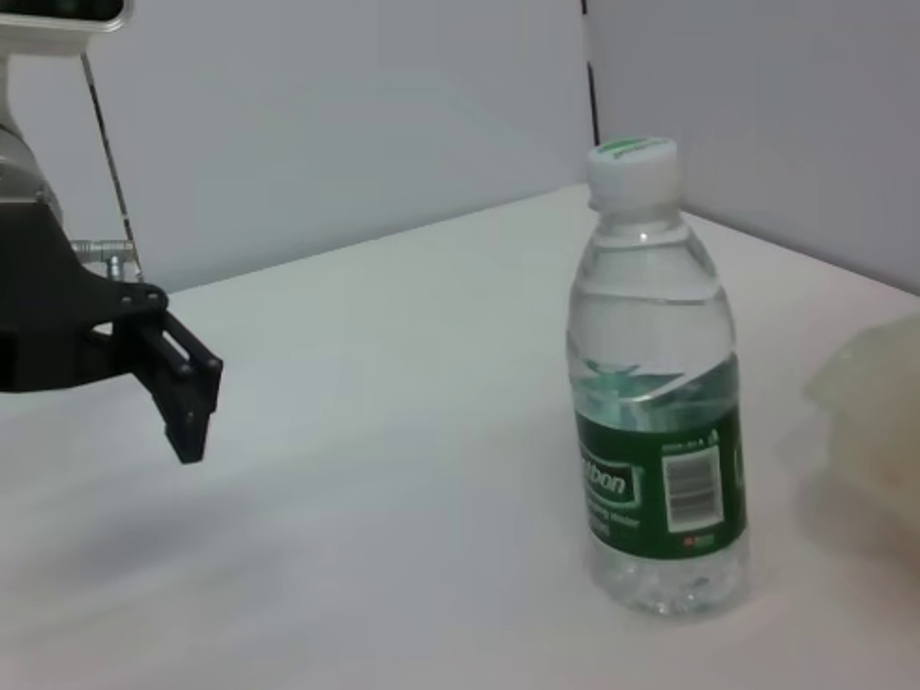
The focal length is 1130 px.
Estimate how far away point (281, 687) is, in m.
0.44
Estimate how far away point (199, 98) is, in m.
0.87
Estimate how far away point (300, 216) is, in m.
0.93
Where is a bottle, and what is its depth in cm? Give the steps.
Location: (651, 340)
Edge pixels: (631, 139), (676, 613)
Size in pixels = √((676 - 631)² + (613 - 139)²) = 476 px
True size ≈ 17.9 cm
Depth = focal length · true size / size in pixels = 1130 · 17.9 / 476 = 42.5 cm
